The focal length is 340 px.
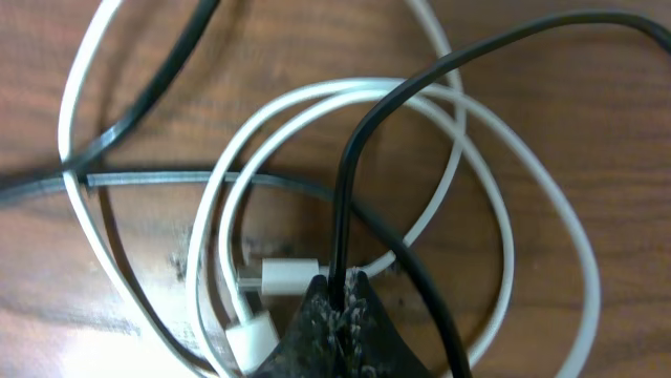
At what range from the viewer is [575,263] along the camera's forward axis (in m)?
0.117

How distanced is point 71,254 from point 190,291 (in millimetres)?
37

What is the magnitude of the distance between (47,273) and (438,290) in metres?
0.121

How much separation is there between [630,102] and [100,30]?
0.179 meters

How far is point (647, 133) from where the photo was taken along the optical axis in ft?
0.396

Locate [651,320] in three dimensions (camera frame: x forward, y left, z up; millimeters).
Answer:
(119, -113, -47)

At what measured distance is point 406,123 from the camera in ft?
0.368

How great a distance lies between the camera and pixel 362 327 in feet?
0.219

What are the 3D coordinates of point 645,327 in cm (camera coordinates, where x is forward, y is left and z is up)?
(11.9, -11.0, -4.9)

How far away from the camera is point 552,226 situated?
117 millimetres

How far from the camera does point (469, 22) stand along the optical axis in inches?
4.53

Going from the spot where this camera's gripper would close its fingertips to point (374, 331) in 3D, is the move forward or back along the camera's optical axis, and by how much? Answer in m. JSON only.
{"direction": "back", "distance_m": 0.030}

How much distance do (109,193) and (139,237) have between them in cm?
1.6

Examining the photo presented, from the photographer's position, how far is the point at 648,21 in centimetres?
12.1

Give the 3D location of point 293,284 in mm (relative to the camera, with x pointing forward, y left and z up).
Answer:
(105, 12, -30)

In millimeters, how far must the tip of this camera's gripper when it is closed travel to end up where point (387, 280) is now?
24

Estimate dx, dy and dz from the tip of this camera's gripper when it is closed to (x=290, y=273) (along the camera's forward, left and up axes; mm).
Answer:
(10, 13, 8)

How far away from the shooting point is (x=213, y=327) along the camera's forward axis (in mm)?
105

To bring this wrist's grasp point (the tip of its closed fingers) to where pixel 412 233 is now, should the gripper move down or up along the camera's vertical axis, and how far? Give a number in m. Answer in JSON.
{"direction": "up", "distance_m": 0.020}

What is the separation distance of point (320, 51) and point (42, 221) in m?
0.099

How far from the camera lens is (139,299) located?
103 millimetres

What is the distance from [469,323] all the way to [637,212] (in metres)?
0.073
